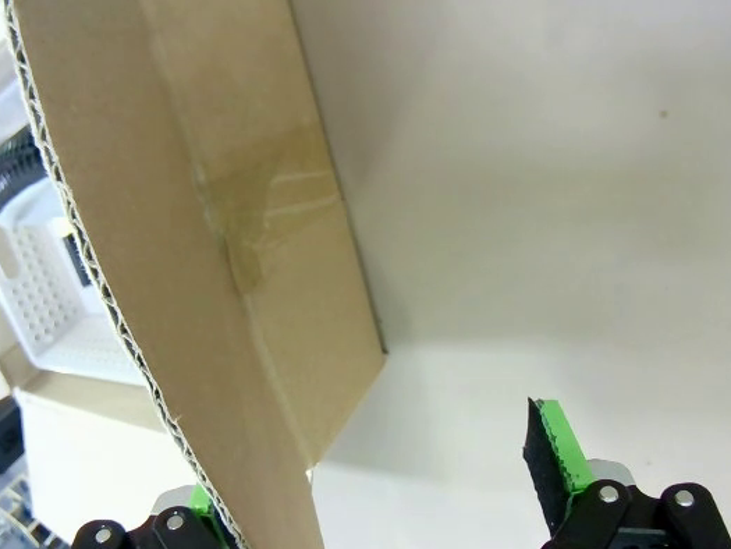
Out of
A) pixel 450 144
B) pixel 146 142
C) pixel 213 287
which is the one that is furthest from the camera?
pixel 450 144

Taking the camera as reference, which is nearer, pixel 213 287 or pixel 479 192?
pixel 213 287

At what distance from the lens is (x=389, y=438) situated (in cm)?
34.2

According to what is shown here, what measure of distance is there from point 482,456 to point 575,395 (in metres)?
0.083

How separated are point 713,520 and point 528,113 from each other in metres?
0.180

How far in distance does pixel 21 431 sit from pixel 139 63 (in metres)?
2.614

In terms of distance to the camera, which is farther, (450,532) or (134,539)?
(450,532)

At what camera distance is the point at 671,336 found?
22.4cm

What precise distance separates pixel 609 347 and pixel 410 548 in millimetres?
268

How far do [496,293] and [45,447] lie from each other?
0.387 meters

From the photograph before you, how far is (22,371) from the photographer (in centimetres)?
39.8

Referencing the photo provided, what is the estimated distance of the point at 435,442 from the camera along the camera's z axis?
0.325 m

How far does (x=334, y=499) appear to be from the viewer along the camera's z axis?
1.334 ft

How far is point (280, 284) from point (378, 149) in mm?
97

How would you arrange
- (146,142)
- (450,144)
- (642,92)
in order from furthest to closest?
(450,144)
(642,92)
(146,142)

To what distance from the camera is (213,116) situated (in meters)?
0.154

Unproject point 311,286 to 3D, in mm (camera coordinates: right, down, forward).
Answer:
(-23, 5, 216)

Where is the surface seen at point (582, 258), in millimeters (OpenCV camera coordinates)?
(104, -9, 230)

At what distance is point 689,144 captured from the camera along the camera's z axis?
0.184 metres

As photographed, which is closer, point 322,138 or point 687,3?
point 687,3

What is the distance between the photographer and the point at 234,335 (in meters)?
0.152

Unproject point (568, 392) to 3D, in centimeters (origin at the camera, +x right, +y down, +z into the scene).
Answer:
(11.4, 6.5, 26.4)

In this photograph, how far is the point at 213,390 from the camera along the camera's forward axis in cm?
13.4
